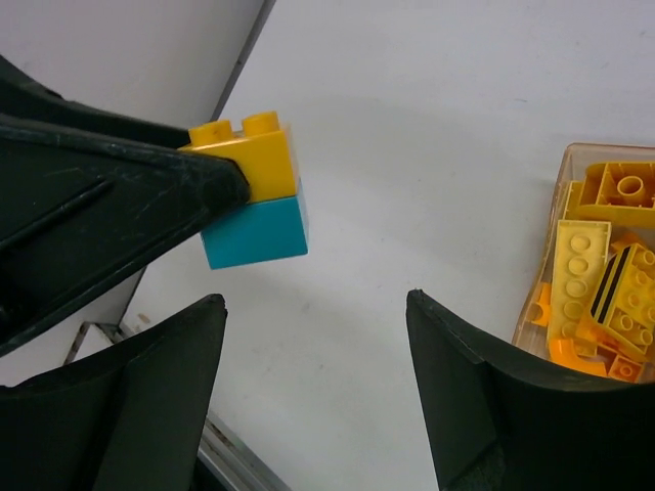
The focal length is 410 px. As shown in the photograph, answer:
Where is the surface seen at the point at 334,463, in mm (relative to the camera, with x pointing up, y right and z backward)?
(-198, 4, -370)

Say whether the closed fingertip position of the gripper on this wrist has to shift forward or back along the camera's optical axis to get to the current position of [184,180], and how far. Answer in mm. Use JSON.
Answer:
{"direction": "back", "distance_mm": 37}

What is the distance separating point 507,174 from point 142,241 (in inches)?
12.71

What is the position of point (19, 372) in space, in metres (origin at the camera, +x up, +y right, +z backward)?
(-0.180, -0.448, -0.579)

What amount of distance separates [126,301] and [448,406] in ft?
2.209

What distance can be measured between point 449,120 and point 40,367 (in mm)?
662

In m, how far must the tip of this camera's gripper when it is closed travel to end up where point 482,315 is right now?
0.232

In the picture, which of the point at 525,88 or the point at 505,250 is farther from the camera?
the point at 525,88

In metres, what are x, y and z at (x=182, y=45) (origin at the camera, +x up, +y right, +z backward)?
(0.301, -0.218, -0.595)

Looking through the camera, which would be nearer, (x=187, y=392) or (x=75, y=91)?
(x=187, y=392)

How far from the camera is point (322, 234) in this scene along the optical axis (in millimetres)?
439

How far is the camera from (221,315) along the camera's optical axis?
0.145 m

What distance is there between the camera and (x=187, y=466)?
0.110 metres

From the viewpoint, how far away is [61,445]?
0.060m

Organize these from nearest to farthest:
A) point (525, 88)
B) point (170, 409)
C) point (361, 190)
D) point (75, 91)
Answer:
point (170, 409)
point (525, 88)
point (361, 190)
point (75, 91)

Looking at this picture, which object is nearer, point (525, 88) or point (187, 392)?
point (187, 392)

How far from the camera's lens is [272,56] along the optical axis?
1.826 ft

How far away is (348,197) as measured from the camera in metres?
0.434

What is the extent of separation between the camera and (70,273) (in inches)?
4.55

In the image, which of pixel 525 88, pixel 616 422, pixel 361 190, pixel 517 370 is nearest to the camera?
pixel 616 422

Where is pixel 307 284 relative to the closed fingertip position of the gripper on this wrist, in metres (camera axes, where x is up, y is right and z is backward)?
(-0.020, -0.018, -0.284)

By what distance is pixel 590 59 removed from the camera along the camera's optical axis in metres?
0.340

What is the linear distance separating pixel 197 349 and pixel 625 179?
0.274m

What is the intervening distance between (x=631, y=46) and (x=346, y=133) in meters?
0.264

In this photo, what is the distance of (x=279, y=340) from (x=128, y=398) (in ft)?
1.187

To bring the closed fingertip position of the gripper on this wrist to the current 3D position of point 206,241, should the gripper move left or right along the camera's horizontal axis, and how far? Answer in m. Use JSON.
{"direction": "left", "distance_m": 0.034}

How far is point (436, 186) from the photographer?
0.385 meters
